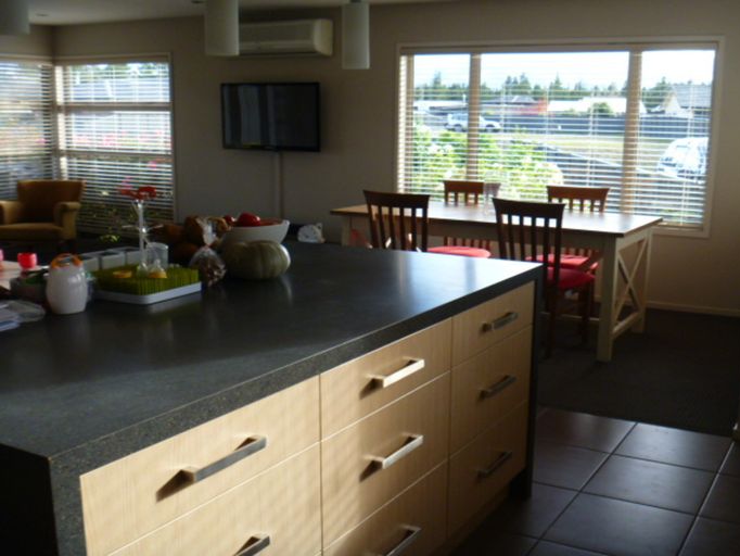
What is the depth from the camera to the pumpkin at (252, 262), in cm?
251.7
